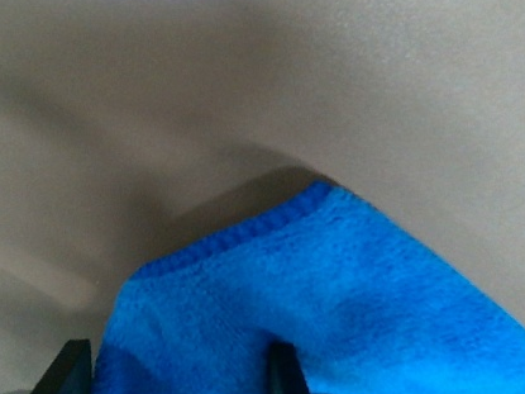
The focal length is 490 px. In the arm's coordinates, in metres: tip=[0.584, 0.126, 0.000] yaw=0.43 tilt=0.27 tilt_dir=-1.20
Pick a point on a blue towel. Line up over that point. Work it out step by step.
Blue towel: pixel (394, 335)
Going straight down, the gripper lands at: (183, 366)
Gap right in the image ≈ 0.064 m
Gap up in the image ≈ 0.021 m
Image right, in the arm's axes = (cos(yaw), sin(yaw)) = (cos(0.43), sin(0.43)) = (0.909, 0.417)
Image up, in the arm's axes = (-sin(yaw), cos(yaw)) = (-0.417, 0.909)
Move = gap right * image right + gap up * image up = 0.064 * (0.909, 0.417) + 0.021 * (-0.417, 0.909) = (0.049, 0.046) m
Target = tip + move = (0.584, 0.126) + (0.049, 0.046) = (0.633, 0.172) m
Distance to move = sqrt(0.049^2 + 0.046^2) = 0.067 m
Lined up before the move (within 0.02 m)? 0.067 >= 0.02, so no
